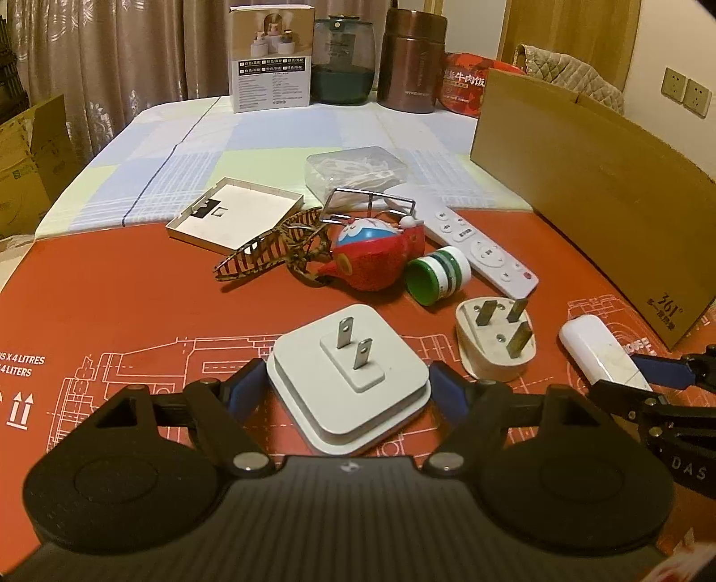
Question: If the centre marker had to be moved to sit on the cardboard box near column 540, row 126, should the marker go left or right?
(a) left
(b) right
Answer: (b) right

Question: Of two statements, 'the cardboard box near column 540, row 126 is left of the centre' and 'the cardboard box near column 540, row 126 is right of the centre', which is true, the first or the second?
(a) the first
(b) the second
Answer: (b) the second

